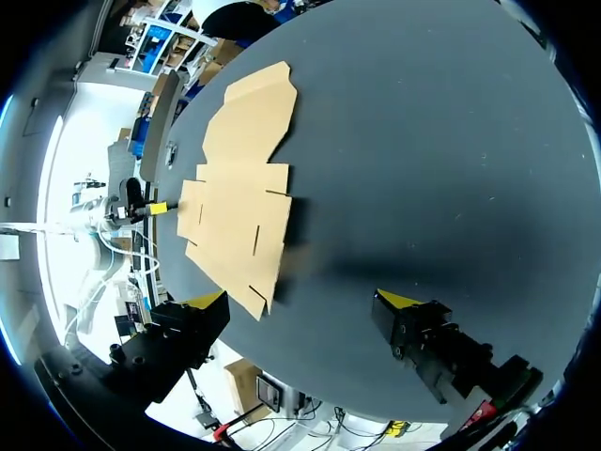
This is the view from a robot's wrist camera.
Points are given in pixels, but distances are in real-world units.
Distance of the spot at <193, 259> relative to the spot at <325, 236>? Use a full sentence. The actual distance between the spot at <325, 236> and the spot at <193, 259> is close to 13.5 inches.
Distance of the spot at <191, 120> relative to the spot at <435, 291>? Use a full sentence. The actual distance between the spot at <435, 291> and the spot at <191, 120> is close to 27.9 inches.
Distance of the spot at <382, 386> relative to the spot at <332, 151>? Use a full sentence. The actual distance between the spot at <332, 151> and the spot at <382, 386> is close to 10.7 inches.
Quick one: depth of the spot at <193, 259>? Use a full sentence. In camera coordinates, the spot at <193, 259> has a depth of 15.8 inches.
